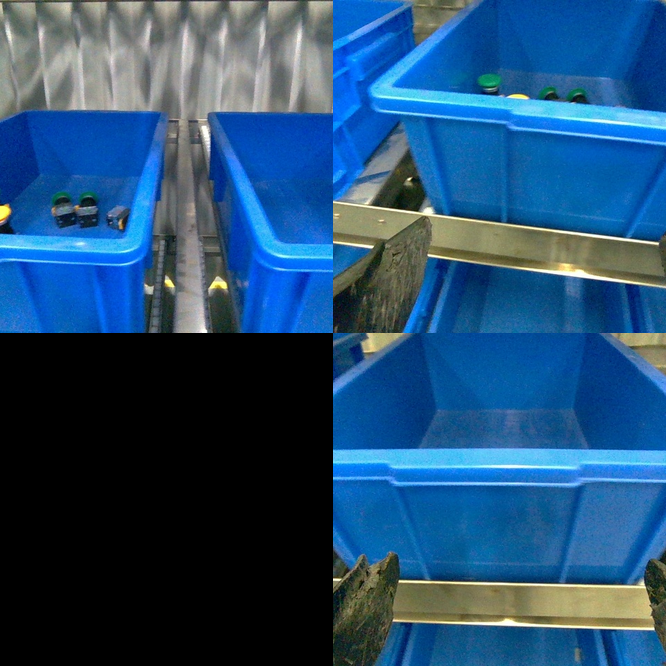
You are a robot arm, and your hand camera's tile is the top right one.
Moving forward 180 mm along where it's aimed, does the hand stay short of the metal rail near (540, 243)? no
